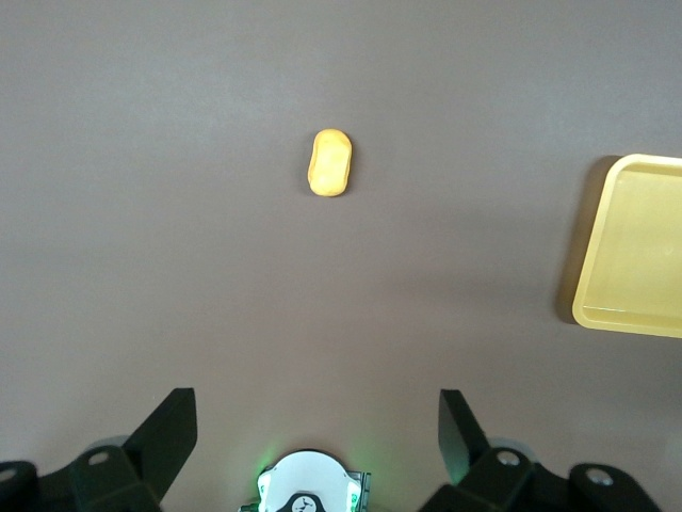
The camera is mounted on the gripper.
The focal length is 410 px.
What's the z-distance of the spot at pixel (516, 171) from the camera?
60.4 centimeters

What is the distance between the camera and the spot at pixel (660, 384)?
67.5 centimeters

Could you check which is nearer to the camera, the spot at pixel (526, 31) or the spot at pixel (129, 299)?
the spot at pixel (526, 31)

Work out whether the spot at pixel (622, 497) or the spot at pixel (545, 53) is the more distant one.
the spot at pixel (545, 53)

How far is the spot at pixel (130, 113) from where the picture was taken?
61.2 centimeters

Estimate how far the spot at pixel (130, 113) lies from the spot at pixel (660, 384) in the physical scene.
94.3 centimeters

